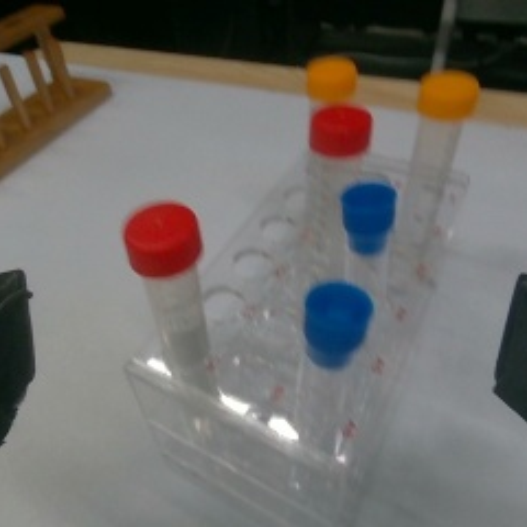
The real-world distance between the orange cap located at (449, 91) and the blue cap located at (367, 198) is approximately 7.1 cm.
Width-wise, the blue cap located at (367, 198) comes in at 1.4 cm.
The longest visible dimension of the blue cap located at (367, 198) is 2.2 cm.
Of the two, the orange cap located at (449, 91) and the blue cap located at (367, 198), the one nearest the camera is the blue cap.
